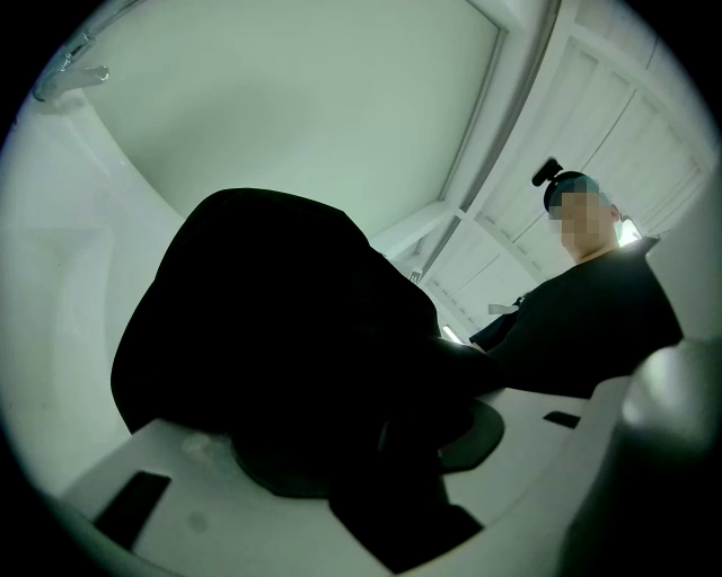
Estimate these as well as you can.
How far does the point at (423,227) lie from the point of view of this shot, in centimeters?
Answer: Its depth is about 138.2cm.
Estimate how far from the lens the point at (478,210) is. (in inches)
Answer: About 53.1in from the camera.
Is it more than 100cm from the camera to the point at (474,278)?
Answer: Yes.
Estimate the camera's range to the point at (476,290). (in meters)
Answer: It's roughly 2.151m from the lens.
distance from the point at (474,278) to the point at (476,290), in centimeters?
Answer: roughly 19.5cm
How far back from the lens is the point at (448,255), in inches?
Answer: 84.4in or so.
